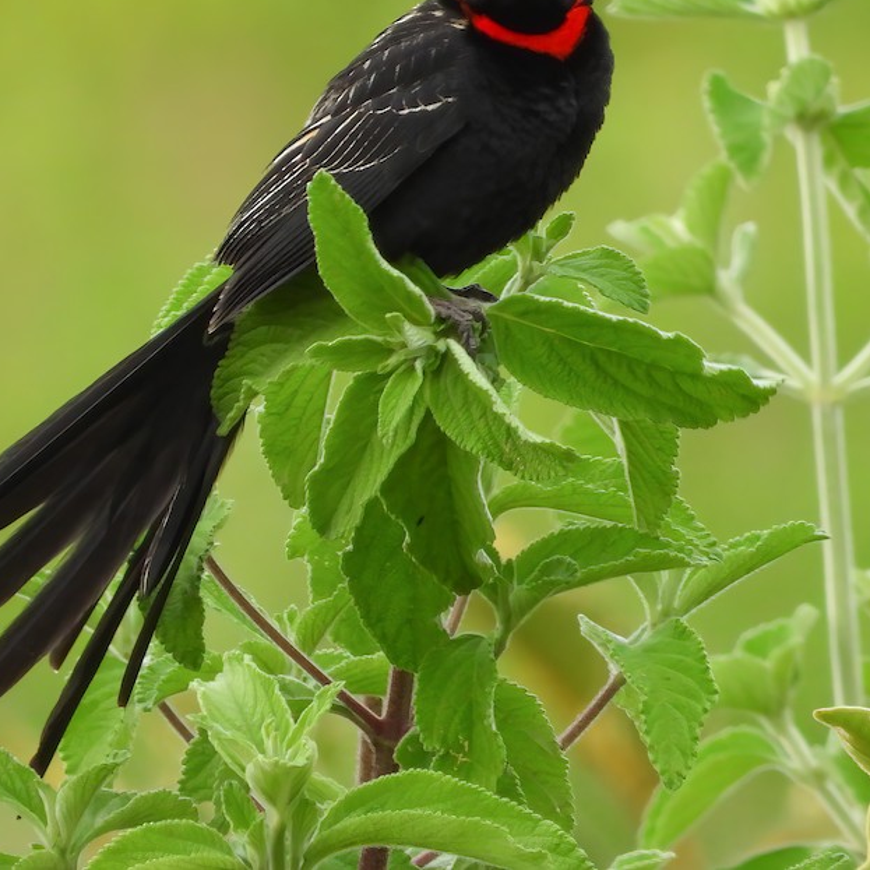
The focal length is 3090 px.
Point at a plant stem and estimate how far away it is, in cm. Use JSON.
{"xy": [827, 401], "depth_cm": 73.4}
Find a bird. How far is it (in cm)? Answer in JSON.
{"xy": [151, 412], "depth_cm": 67.6}
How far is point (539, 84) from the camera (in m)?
0.772
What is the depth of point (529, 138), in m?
0.761
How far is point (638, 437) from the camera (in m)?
0.558
